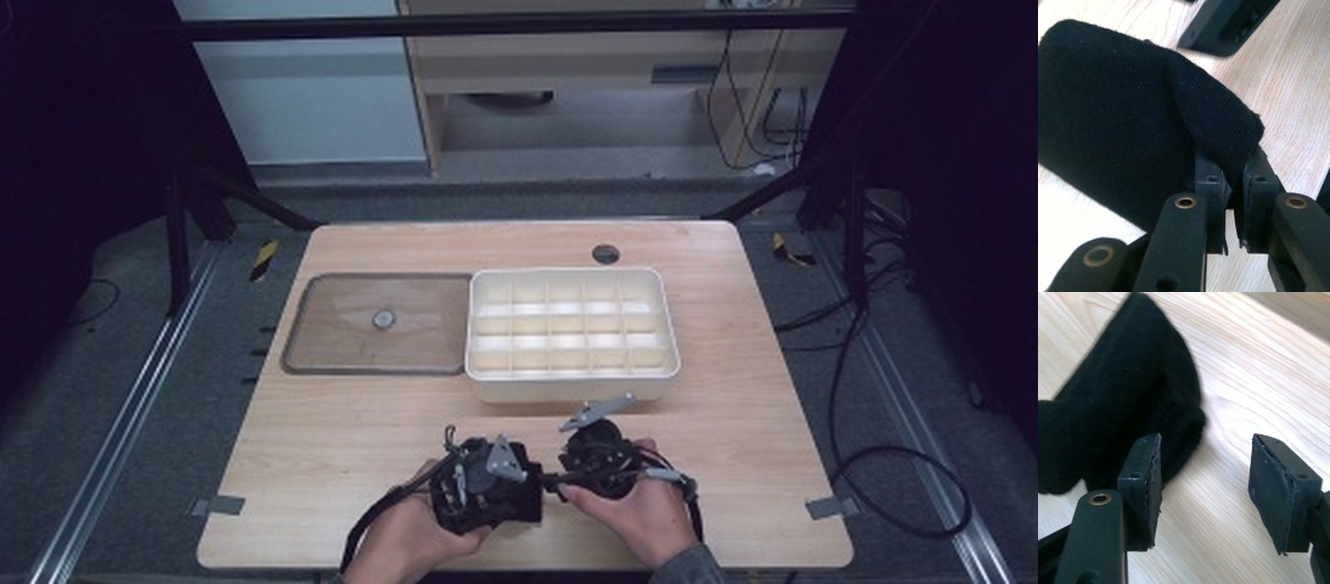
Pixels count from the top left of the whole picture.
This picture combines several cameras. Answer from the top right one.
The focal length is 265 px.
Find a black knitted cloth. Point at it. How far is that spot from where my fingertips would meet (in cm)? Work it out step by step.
Where the fingertips would meet: pixel (1221, 163), depth ≈ 11.4 cm
Black knitted cloth: pixel (1117, 128), depth ≈ 9.8 cm
Forward = object depth - fingertip depth = 9.8 - 11.4 = -1.6 cm
Right of the fingertips ≈ -4.0 cm
Down from the fingertips ≈ -1.4 cm
Distance = sqrt(forward^2 + right^2 + down^2) = sqrt((-1.6)^2 + (-4.0)^2 + (-1.4)^2) = 4.5 cm
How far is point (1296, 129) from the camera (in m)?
0.153
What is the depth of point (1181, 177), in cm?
9.8
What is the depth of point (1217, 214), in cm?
8.0
